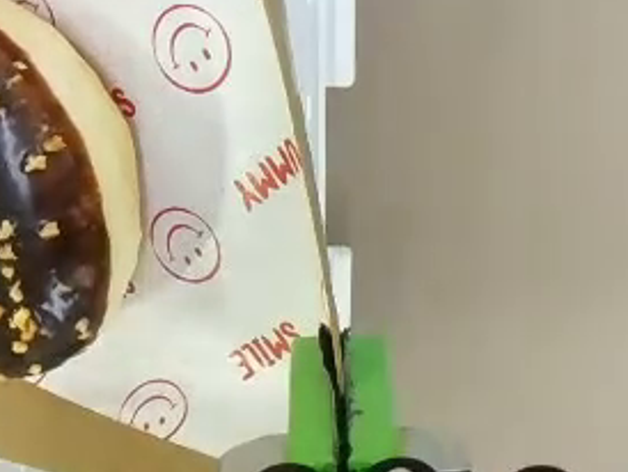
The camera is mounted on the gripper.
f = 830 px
Give the 3D distance separating the cardboard tray at (225, 21) and the surface at (613, 56). Measure in centimetres. -> 36.4 cm
What distance separates the cardboard tray at (225, 21) from the camera? Measure in centimetres. -> 14.4 cm
Checking: how far is the surface at (241, 156) from my camera right now? Measure in centimetres. -> 15.5 cm
Which is nearer in depth, the surface at (619, 246) or the surface at (72, 53)? -> the surface at (72, 53)
How far does the camera sit from the surface at (223, 305)? Measure in centimetres. -> 17.3 cm
Given the surface at (193, 14) and the surface at (613, 56), return the one closer to the camera. -> the surface at (193, 14)
i need the depth for the surface at (44, 175)
Measure in centimetres. -> 13.9 cm
